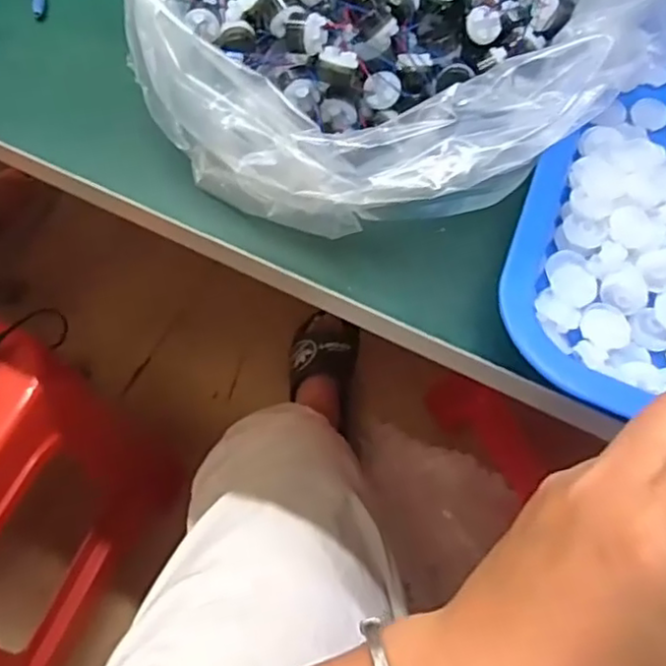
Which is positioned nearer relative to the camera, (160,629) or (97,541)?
(160,629)

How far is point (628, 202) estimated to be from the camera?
0.346 meters

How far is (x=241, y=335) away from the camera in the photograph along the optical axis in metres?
1.101

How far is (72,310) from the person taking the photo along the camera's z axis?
1254 mm

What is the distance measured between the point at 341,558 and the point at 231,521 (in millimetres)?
88

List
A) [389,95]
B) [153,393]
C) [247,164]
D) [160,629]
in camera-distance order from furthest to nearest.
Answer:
[153,393] → [160,629] → [389,95] → [247,164]

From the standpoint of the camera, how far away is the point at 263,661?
45.6 cm

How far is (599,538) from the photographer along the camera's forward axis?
0.202 m

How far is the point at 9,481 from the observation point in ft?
1.897

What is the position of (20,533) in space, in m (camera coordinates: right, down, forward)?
(-0.459, 0.287, 0.969)

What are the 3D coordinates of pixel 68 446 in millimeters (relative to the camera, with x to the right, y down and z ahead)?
(-265, 110, 653)

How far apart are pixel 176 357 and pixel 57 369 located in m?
0.453

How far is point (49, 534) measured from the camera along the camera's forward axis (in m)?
0.996

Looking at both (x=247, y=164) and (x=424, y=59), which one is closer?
(x=247, y=164)

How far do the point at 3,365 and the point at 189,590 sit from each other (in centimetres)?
26.1

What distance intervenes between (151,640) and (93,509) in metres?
0.341

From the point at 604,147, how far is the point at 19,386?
0.500 meters

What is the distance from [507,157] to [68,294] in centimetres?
111.5

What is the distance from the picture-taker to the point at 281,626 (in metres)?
0.466

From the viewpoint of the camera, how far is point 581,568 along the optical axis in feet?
0.671

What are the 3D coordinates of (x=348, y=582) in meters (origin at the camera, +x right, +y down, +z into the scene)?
(0.009, 0.181, 0.521)

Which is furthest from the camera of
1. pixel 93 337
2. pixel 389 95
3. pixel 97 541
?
pixel 93 337

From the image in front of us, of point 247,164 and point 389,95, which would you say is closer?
point 247,164
